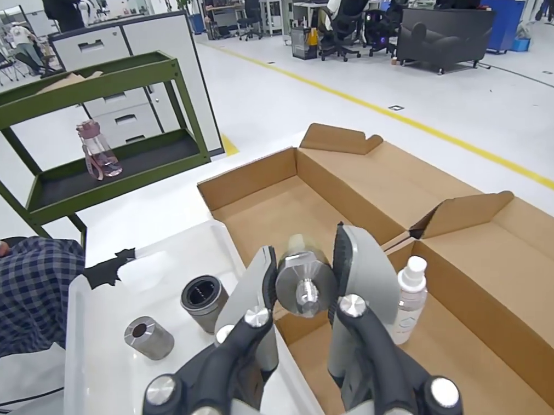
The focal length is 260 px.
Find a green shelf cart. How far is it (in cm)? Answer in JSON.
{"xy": [145, 157], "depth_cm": 109.2}
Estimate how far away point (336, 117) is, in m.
2.296
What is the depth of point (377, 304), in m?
0.101
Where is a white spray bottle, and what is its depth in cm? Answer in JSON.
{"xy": [409, 303], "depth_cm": 24.7}
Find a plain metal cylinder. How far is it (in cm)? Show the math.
Location: (148, 338)
Endpoints: (131, 323), (167, 355)
Size in the image = √((167 - 131)² + (355 - 323)²) = 48 px
Actual size ≈ 6.0 cm
Depth = focal length × actual size / size in the image = 260 × 6.0 / 48 = 32.5 cm
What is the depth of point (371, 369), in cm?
7.3
